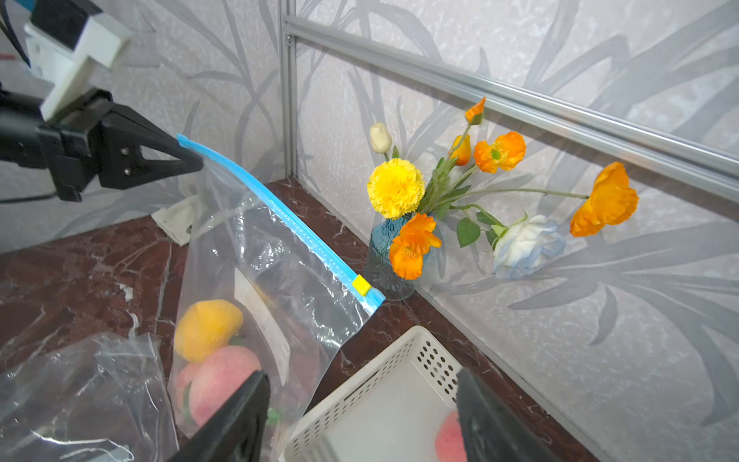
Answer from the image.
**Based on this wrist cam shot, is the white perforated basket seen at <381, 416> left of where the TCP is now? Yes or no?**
no

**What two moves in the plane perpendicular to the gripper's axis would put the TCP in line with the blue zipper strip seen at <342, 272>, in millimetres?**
left by 16 and down by 29

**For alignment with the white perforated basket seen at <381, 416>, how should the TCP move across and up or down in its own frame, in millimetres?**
right by 29 and down by 319

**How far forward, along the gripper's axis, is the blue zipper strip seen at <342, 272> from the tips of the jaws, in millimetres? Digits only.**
107

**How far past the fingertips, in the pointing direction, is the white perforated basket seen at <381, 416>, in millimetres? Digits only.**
173

